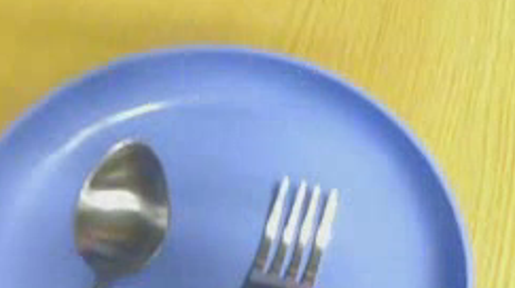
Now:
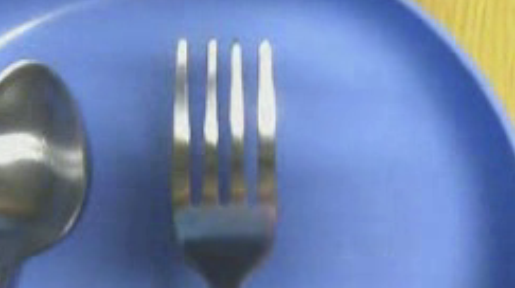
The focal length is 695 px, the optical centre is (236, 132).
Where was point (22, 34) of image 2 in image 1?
[119, 123]
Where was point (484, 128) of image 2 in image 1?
[440, 213]
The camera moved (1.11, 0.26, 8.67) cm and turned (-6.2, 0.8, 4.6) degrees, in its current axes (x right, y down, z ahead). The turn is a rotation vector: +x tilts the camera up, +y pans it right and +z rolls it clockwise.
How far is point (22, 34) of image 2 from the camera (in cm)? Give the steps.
Same point in image 1: (119, 123)
Lens distortion: too large to triangulate
Depth: about 21.0 cm
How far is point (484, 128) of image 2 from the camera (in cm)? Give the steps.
Same point in image 1: (440, 213)
Lens distortion: too large to triangulate
Depth: about 17.7 cm
